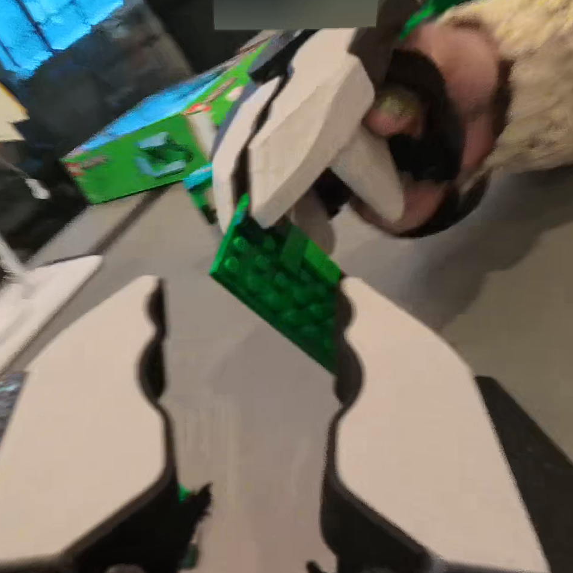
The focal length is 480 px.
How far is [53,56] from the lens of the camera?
169.11 inches

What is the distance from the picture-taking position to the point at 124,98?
3.96m

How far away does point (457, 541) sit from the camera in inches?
2.53

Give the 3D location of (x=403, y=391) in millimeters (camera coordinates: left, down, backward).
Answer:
(-21, 19, -89)

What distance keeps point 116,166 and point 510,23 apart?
1.730ft

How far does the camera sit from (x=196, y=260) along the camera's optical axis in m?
0.41

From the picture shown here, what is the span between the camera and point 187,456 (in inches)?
9.05

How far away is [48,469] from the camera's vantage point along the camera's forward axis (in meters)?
0.07

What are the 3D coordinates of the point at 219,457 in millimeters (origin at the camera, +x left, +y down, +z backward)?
(33, 81, -222)

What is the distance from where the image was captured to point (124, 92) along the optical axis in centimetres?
396.6

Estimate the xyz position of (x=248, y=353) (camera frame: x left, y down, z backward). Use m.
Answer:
(0.023, 0.039, -0.275)

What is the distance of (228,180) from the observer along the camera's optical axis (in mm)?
146

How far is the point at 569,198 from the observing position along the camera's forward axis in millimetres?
269
